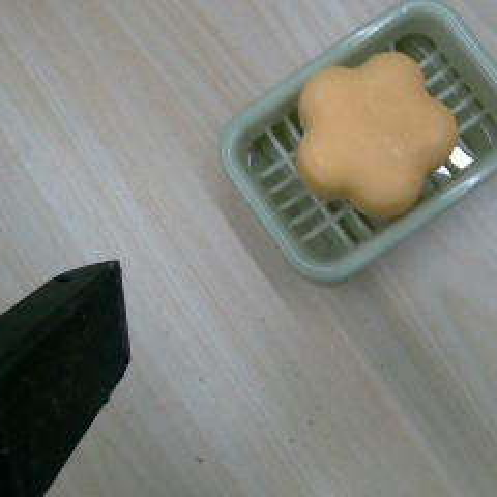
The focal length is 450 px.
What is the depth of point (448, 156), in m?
0.173
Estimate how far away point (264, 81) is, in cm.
22.8
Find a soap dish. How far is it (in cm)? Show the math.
Pixel: (251, 131)
Edge pixels: (261, 220), (489, 56)
Span in the image = √((489 - 261)² + (220 - 56)²) = 281 px
Actual span ≈ 12.1 cm
Depth = focal length · actual span / span in the image = 450 · 12.1 / 281 = 19.4 cm
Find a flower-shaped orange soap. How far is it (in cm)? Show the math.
Pixel: (375, 131)
Edge pixels: (318, 195), (421, 68)
Span in the image = √((421 - 318)² + (195 - 68)²) = 164 px
Actual span ≈ 6.4 cm
Depth = focal length · actual span / span in the image = 450 · 6.4 / 164 = 17.6 cm
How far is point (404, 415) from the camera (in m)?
0.212
